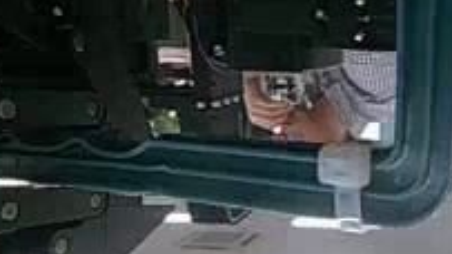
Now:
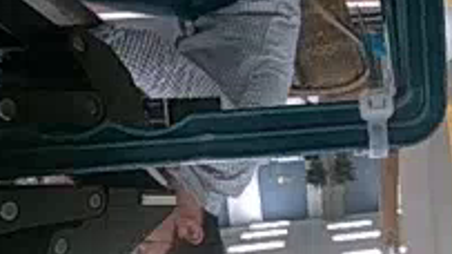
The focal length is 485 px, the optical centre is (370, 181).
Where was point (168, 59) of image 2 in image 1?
out of view
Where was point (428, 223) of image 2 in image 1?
out of view
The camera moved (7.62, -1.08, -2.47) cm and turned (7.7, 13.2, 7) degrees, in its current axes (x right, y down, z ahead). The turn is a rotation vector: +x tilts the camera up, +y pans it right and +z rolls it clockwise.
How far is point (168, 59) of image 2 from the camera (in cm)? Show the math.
In image 1: out of view, so can't triangulate
Depth by eye ≈ 90.7 cm
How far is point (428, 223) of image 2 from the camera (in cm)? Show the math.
In image 1: out of view, so can't triangulate
Depth by eye ≈ 219.4 cm
